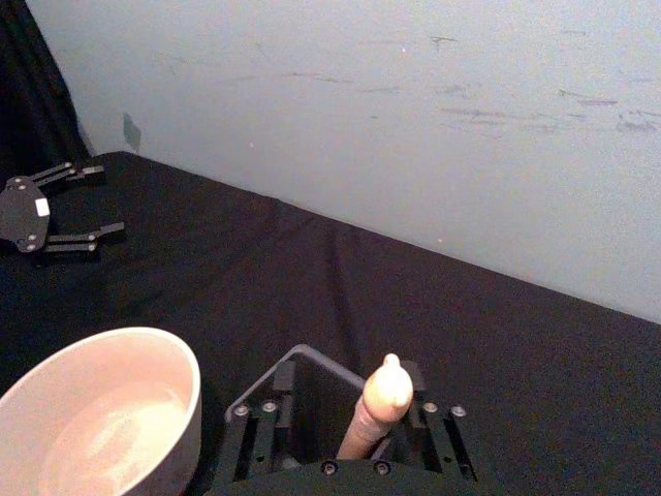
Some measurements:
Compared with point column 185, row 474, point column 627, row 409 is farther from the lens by 39 mm.
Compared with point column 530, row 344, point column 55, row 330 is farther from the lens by 66 mm.
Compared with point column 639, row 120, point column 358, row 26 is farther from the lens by 94 mm.
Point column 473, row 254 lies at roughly 441 mm from the camera.
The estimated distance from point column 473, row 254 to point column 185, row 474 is 339 mm.
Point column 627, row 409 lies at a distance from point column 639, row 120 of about 210 mm.
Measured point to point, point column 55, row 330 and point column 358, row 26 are 428 mm apart.
